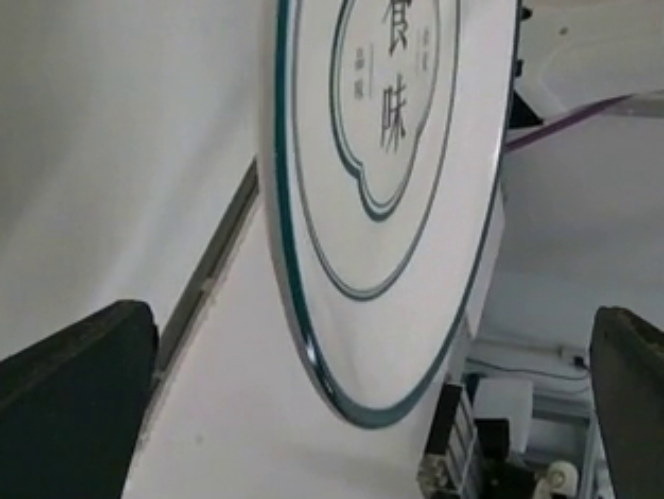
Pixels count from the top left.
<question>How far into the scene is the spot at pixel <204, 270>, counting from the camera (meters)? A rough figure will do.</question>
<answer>about 0.49 m</answer>
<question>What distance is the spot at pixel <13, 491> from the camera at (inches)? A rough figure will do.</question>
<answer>about 4 in</answer>
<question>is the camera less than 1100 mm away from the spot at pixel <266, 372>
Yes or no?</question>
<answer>yes</answer>
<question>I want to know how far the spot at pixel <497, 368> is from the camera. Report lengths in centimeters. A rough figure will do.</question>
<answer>about 275 cm</answer>
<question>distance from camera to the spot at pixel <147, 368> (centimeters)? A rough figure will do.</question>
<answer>about 15 cm</answer>
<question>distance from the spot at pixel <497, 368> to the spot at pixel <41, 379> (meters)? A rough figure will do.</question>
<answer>about 2.73 m</answer>
